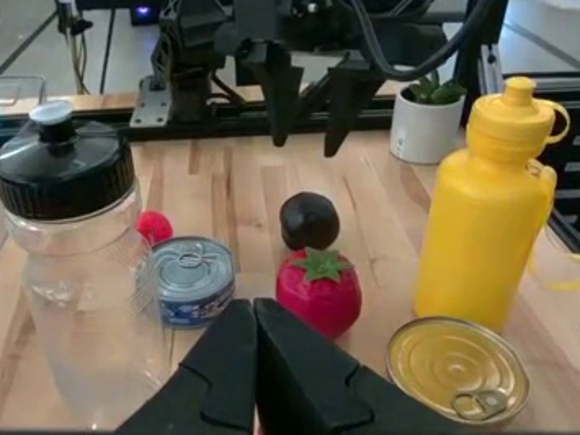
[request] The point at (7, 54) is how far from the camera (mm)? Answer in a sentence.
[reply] Seen from the camera, the point at (7, 54) lies at a depth of 3589 mm.
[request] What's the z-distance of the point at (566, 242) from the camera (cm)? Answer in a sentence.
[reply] The point at (566, 242) sits 54.2 cm from the camera.
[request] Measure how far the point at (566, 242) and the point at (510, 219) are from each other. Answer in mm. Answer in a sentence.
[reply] The direct distance between the point at (566, 242) and the point at (510, 219) works out to 213 mm.
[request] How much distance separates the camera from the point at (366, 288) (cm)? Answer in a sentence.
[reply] The point at (366, 288) lies at roughly 47.5 cm from the camera.
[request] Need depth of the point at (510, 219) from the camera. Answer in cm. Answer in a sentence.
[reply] The point at (510, 219) sits 36.5 cm from the camera.
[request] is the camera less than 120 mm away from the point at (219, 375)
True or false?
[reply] true
